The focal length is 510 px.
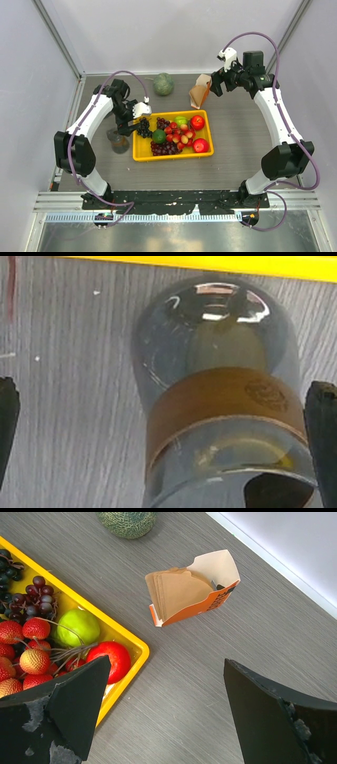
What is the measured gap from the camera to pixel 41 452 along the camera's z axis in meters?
0.334

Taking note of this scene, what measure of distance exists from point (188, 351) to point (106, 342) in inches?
1.85

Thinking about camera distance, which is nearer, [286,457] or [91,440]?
[286,457]

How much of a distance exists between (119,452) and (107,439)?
0.043 ft

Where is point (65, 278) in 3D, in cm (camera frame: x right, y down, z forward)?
(-5.4, -5.4, 26.0)

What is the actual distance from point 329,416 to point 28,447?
242 mm

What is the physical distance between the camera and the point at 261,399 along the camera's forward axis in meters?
0.189

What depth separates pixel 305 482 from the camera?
0.172 meters

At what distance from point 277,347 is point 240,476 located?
0.412ft

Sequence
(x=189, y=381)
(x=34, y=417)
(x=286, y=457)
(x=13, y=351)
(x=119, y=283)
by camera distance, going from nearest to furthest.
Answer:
(x=286, y=457), (x=189, y=381), (x=119, y=283), (x=13, y=351), (x=34, y=417)

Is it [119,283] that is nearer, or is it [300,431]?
[300,431]

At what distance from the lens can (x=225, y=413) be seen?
181 millimetres

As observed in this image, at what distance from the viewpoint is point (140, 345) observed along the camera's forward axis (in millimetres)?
282

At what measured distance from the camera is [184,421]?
18.7cm

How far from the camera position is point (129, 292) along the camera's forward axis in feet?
0.873

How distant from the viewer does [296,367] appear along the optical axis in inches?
11.42

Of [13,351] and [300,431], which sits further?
[13,351]

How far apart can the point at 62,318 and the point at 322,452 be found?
17.8cm

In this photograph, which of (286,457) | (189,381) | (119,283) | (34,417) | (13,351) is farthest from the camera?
(34,417)

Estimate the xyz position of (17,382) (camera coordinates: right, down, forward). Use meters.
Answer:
(-0.089, 0.000, 0.300)

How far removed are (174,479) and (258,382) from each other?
0.052 metres

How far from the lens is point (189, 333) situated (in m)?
0.274

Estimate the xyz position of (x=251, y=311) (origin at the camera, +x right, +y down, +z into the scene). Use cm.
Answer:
(4.5, -3.8, 27.0)
